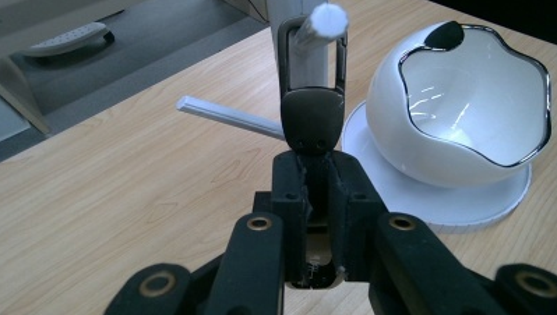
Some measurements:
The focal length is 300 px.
Input: Between the dark key fob at pixel 310,120 and the surface at 71,78, how much farther out is the latter?
Output: 140.8 cm
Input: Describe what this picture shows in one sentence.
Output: A black gripper holds a dark fob-like object above a light wooden table, beside a white bowl with a wavy dark rim that rests on a round white plate or dish.
Input: How much further from the camera does the surface at 189,60 appear to be than the surface at 478,154?
Output: 131.7 cm
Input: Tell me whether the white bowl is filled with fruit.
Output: No, the white bowl looks empty.
Input: What is the depth value of the white bowl at pixel 466,109?
Output: 27.7 cm
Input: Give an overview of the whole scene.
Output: A black robotic gripper reaches over a light wood-grain table, with a dark fob-like object at its fingertips. To the right, a glossy white bowl with a wavy, dark-edged opening sits on a round white dish, and pale rods stand behind the gripper. A grey floor is visible past the table's edge at the upper left.
Input: the surface at 64,272 further than 40 cm from cam
(Y/N)
Output: N
